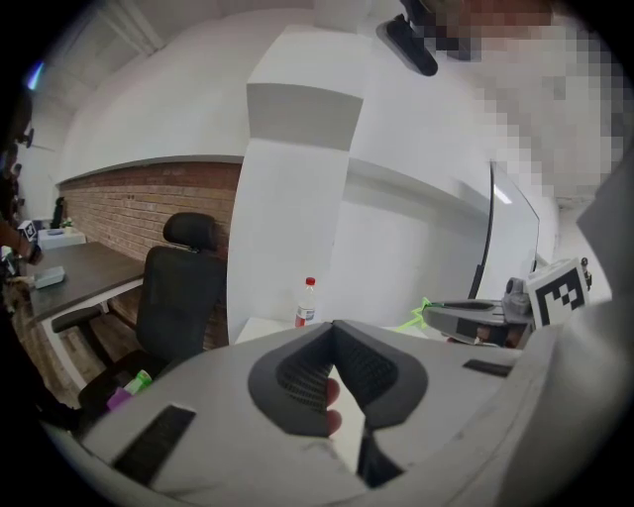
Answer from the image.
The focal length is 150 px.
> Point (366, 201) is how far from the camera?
Point (366, 201) sits about 71.9 centimetres away.
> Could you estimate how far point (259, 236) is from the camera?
52.4 centimetres, roughly.
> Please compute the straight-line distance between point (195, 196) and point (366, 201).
My estimate is 91.5 centimetres.
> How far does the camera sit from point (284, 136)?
The depth is 46.5 centimetres.
